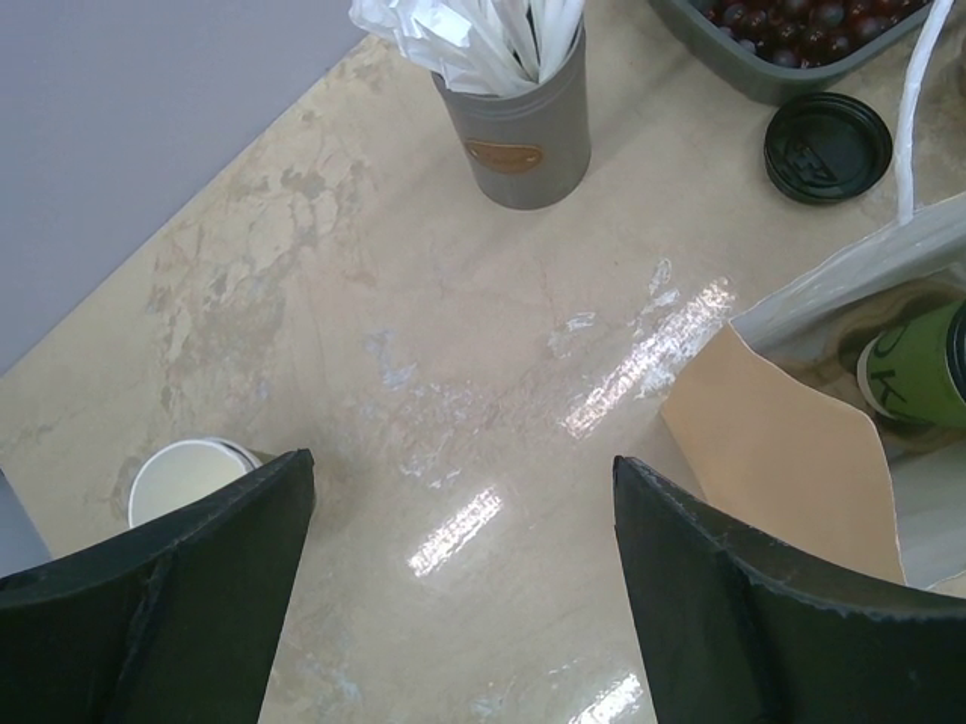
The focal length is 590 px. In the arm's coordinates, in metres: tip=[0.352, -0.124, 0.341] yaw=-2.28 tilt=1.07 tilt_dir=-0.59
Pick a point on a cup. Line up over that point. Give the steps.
Cup: pixel (910, 370)
Going straight down, the gripper lands at: (566, 486)
Error right in the image ≈ 0.205 m
Error up in the image ≈ 0.061 m
Image right, in the arm's axes = (cos(yaw), sin(yaw)) = (cos(-2.28), sin(-2.28)) = (-0.651, -0.759)
Image up, in the arm's axes = (-sin(yaw), cos(yaw)) = (0.759, -0.651)
Move = error right × image right + error up × image up = 0.205 × (-0.651, -0.759) + 0.061 × (0.759, -0.651) = (-0.087, -0.195) m
Target = tip + move = (0.352, -0.124) + (-0.087, -0.195) = (0.265, -0.319) m
Distance to move = √((-0.087)² + (-0.195)²) = 0.214 m
Already lined up (within 0.02 m)? 0.214 ≥ 0.02, so no
